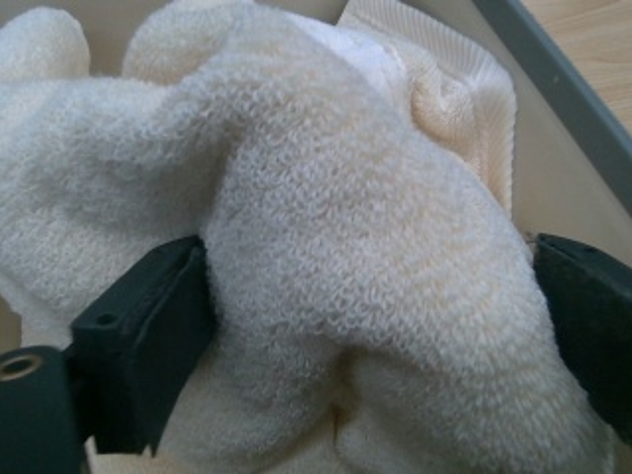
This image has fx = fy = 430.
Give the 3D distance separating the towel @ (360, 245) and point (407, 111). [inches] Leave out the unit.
3.9
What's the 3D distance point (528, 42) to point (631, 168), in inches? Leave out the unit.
2.1
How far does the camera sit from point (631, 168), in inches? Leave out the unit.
4.5
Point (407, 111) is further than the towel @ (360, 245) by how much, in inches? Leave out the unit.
3.2
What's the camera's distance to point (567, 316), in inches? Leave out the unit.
3.1
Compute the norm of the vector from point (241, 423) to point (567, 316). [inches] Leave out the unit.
2.7
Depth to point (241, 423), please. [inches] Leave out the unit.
3.6
